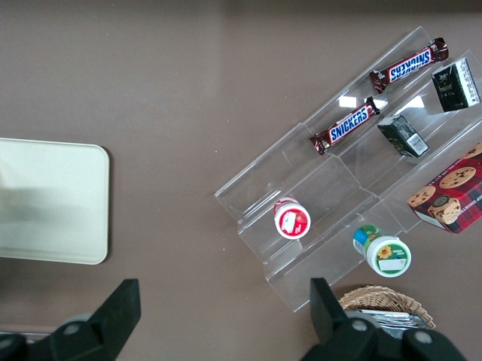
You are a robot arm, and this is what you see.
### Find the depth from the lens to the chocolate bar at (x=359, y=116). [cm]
51 centimeters.

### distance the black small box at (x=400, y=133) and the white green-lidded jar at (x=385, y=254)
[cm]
22 centimeters.

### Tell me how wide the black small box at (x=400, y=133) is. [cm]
5 centimeters.

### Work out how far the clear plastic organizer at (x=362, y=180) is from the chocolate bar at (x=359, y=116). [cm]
14 centimeters.

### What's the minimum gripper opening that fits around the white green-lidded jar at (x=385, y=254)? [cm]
5 centimeters.

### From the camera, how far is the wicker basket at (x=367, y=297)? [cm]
59 centimeters.

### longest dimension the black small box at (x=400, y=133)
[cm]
8 centimeters.

